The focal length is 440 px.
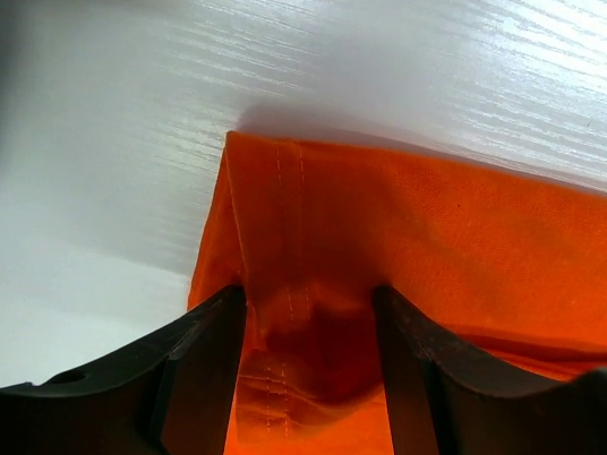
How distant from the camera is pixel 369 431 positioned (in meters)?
0.166

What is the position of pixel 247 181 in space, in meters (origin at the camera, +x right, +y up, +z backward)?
(-0.016, 0.013, -0.125)

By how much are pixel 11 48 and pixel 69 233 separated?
5.8 cm

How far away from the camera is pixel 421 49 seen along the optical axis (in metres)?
0.110

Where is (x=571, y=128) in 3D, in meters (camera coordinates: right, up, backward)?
(0.071, 0.026, -0.114)

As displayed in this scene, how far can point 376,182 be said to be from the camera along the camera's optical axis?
12.3cm

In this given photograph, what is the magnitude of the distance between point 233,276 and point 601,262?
11.2cm

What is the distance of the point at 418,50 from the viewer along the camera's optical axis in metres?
0.110

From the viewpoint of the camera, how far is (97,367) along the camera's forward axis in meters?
0.081

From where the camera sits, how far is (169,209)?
0.469 ft

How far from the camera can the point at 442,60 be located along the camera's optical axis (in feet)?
0.362

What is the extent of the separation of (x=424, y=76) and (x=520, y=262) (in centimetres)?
6.2

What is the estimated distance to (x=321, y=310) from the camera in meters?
0.143

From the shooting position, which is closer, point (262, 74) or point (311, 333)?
point (262, 74)

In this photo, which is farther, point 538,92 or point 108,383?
point 538,92

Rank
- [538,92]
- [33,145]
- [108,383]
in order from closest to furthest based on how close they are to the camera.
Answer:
1. [108,383]
2. [538,92]
3. [33,145]

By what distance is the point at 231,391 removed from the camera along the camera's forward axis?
0.130m

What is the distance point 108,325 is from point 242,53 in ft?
0.385

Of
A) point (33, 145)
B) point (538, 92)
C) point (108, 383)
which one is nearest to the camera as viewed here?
point (108, 383)

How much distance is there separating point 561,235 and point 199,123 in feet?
0.356

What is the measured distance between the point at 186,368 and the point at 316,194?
0.197 ft

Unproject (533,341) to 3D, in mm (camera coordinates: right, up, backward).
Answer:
(77, -38, -142)
